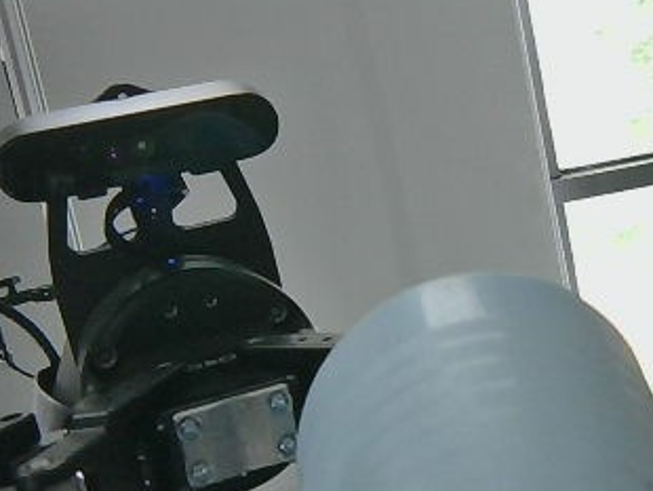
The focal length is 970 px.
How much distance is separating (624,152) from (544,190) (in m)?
0.251

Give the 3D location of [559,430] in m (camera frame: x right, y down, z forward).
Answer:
(0.031, 0.025, 0.128)

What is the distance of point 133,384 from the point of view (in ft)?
0.885

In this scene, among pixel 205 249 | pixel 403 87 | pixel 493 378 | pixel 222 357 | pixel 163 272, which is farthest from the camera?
pixel 403 87

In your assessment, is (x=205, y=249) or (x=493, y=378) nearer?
(x=493, y=378)

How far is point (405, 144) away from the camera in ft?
8.198

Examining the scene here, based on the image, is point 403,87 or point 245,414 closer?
point 245,414

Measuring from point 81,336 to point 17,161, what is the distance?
55 mm

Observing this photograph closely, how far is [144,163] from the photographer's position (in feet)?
1.018

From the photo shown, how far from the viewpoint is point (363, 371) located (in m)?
0.157

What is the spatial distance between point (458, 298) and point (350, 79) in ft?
7.772

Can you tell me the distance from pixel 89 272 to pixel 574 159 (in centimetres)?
234.0

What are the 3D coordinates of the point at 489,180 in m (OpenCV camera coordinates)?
(0.420, -0.169, 2.489)

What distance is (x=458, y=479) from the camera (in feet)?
0.411

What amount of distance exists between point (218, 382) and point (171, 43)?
235.0cm

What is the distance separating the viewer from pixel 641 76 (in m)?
2.479

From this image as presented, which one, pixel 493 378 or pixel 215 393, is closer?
pixel 493 378

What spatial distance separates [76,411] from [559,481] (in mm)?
163

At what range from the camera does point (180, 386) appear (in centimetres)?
26.7

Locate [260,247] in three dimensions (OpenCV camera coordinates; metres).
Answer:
(-0.022, 0.001, 0.344)

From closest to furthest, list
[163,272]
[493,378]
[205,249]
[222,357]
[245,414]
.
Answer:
1. [493,378]
2. [245,414]
3. [222,357]
4. [163,272]
5. [205,249]

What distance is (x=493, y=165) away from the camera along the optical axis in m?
2.482

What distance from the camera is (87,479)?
23.2 centimetres
